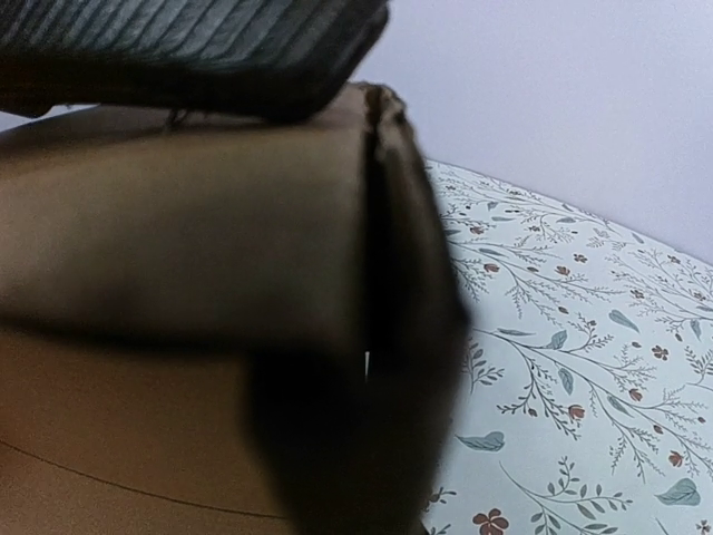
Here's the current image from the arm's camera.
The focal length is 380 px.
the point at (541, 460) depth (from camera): 17.3 centimeters.
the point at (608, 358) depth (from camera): 23.1 centimeters.
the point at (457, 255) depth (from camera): 35.7 centimeters.
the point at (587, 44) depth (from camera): 35.9 centimeters.
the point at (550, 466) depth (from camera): 16.9 centimeters.
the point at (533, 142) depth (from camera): 47.6 centimeters.
